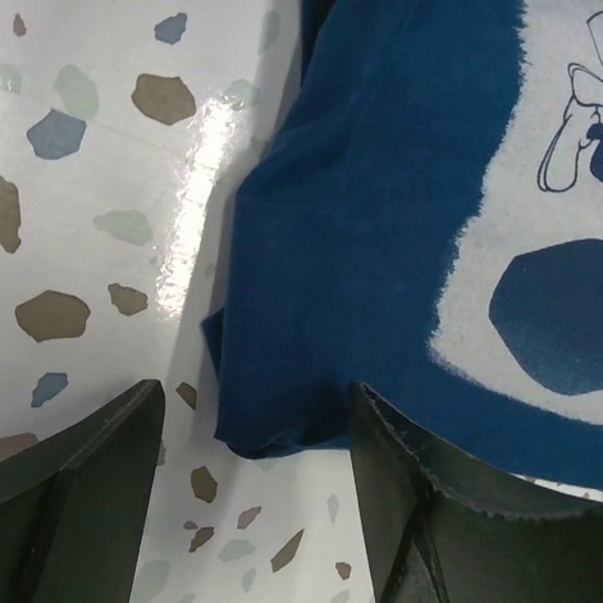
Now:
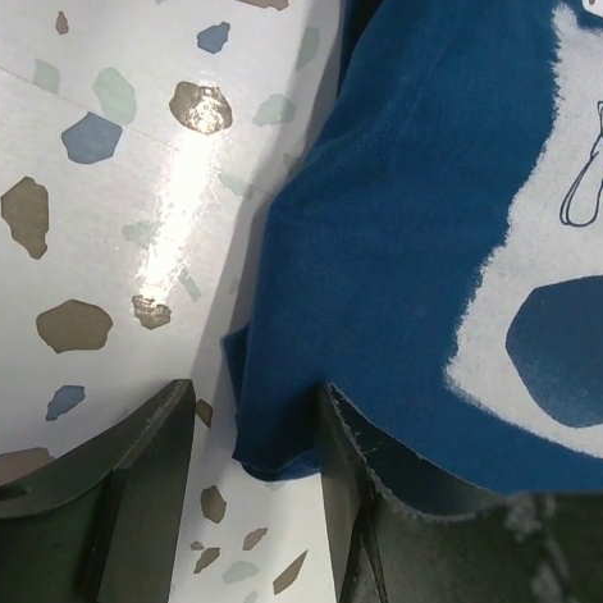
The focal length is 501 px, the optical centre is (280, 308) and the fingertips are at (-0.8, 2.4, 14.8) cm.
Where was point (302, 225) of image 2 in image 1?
[270, 208]
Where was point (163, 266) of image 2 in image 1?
[136, 254]
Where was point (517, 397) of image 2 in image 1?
[505, 367]
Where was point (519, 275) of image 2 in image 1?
[497, 245]
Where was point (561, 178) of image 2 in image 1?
[534, 144]
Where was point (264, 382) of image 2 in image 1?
[242, 364]
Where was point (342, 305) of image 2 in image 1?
[315, 283]
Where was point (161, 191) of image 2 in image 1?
[129, 181]
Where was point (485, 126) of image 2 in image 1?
[449, 98]
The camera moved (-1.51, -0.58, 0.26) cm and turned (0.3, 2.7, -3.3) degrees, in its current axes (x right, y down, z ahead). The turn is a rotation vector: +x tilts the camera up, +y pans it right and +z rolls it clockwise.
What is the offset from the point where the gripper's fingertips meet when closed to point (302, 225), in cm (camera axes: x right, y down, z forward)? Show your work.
In image 1: (270, 208)
Lens distortion: small
Corrected for the turn = (270, 208) rotated by (-0.3, -2.7, 3.3) degrees = (252, 209)
Parallax in x = 252 − 302 = -50 px
Pixels from centre = 252 − 280 = -28 px
Depth = (focal length × move right − pixels from centre × move ahead) / parallax = (501 × (-1.51) − (-28) × 0.26) / (-50) = (-756.51 − (-7.28)) / (-50) = -749.23 / (-50) = 15.0 cm
Right of the camera = (x − centre x) × depth / focal length = (302 − 280) × 15.0 / 501 = 0.7 cm
Down from the camera = (y − centre y) × depth / focal length = (225 − 308) × 15.0 / 501 = -2.5 cm
Offset = (right, down, depth) − fingertips = (0.7, -2.5, 15.0) − (-0.8, 2.4, 14.8) = (1.5, -4.9, 0.2) cm
Between the fingers? no
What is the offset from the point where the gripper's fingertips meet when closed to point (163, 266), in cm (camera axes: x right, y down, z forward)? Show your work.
In image 1: (136, 254)
Lens distortion: small
Corrected for the turn = (136, 254) rotated by (-0.3, -2.7, 3.3) degrees = (114, 247)
Parallax in x = 114 − 163 = -49 px
Pixels from centre = 114 − 280 = -166 px
Depth = (focal length × move right − pixels from centre × move ahead) / parallax = (501 × (-1.51) − (-166) × 0.26) / (-49) = (-756.51 − (-43.16)) / (-49) = -713.35 / (-49) = 14.6 cm
Right of the camera = (x − centre x) × depth / focal length = (163 − 280) × 14.6 / 501 = -3.4 cm
Down from the camera = (y − centre y) × depth / focal length = (266 − 308) × 14.6 / 501 = -1.2 cm
Offset = (right, down, depth) − fingertips = (-3.4, -1.2, 14.6) − (-0.8, 2.4, 14.8) = (-2.6, -3.6, -0.2) cm
Between the fingers? no
